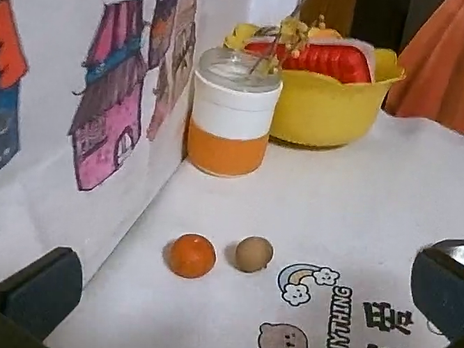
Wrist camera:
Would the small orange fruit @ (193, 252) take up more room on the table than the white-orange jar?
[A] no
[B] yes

A

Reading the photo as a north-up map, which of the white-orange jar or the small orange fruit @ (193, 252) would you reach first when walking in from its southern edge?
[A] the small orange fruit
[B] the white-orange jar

A

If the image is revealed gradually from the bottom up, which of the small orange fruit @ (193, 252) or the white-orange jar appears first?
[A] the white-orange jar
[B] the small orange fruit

B

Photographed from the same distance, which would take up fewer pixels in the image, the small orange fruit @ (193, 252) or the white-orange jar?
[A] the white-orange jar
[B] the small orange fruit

B

